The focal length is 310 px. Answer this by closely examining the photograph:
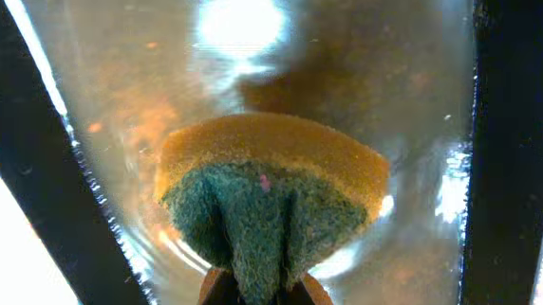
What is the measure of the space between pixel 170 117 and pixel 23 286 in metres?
0.18

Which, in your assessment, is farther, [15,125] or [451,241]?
[451,241]

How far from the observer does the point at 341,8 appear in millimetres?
111

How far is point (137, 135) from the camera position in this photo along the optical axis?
142 mm

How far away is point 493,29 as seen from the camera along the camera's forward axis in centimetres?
10.4

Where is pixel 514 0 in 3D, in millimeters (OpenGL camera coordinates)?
(72, 45, -94)

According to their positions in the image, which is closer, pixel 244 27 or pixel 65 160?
pixel 244 27

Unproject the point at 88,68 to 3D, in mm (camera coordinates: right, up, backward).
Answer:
(-79, 36, -129)

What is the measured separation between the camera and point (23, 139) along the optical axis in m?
0.12

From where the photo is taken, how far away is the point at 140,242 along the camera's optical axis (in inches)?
6.68

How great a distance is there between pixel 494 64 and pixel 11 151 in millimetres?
181

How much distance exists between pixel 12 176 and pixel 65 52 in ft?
0.18

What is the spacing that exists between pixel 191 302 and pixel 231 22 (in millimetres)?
165

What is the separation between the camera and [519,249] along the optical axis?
0.374 feet

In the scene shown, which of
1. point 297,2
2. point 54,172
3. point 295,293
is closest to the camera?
point 295,293

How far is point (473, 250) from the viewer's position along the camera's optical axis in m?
0.14

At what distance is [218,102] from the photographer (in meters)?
0.13

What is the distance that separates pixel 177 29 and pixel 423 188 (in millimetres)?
124

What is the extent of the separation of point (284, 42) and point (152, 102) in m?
0.06

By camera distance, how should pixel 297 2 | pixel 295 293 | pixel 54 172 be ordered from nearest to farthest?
pixel 295 293 → pixel 297 2 → pixel 54 172

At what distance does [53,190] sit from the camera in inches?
5.22

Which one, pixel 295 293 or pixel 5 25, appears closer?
pixel 295 293

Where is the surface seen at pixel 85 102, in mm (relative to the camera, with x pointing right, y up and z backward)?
(-85, 23, -136)
